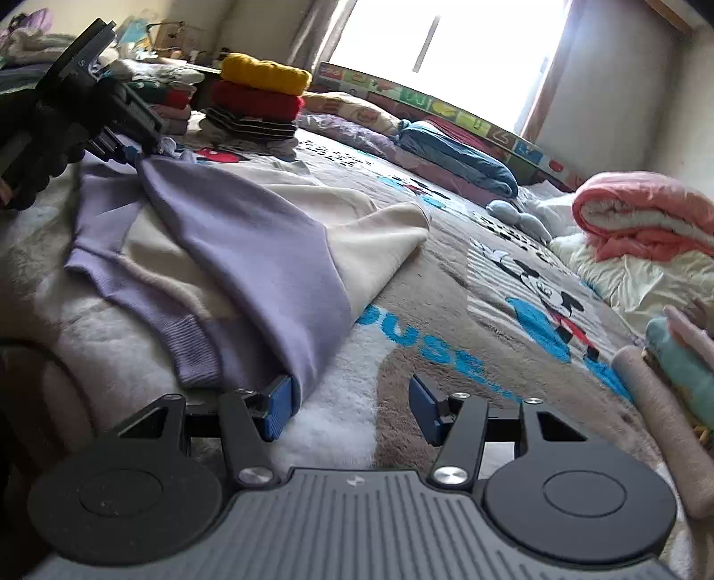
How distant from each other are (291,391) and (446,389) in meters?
0.101

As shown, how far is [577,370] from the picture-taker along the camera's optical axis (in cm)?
27.9

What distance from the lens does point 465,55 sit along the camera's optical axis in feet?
4.815

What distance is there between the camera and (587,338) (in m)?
0.379

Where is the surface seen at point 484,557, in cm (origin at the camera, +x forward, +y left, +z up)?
(3.6, -2.0, -3.8)

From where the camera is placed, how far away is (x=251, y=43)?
1635 mm

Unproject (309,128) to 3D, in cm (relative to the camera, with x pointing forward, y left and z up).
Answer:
(133.2, 19.2, 76.2)

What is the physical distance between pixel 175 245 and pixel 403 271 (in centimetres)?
20.7

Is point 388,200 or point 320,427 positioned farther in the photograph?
point 388,200

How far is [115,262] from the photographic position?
17.0cm

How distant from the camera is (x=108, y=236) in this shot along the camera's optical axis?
0.183 m

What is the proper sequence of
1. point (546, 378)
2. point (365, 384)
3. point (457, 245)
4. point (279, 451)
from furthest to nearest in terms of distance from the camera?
point (457, 245), point (546, 378), point (365, 384), point (279, 451)

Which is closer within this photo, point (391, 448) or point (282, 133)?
point (391, 448)

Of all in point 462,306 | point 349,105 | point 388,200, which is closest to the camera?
point 462,306

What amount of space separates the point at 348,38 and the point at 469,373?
2.125 meters

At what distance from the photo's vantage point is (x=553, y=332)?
0.341m

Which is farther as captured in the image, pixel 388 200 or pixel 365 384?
pixel 388 200

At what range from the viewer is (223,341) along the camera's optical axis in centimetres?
15.7

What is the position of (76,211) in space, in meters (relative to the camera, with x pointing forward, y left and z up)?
(0.196, 0.226, 0.073)

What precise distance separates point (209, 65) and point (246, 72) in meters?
1.652

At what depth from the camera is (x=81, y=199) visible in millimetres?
204

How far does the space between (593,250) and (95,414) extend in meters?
1.068

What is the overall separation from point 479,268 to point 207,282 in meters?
0.364
